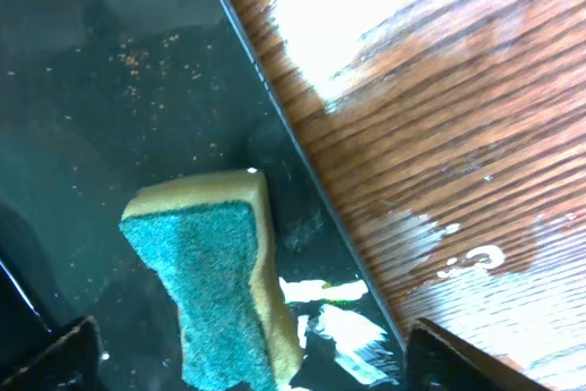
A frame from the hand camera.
From the wrist camera, does the sponge located at x=195, y=226 show up left or right of the gripper? Hmm, left.
How far back from the lens is the sponge located at x=195, y=226? A rough figure will do. It's about 5 inches away.
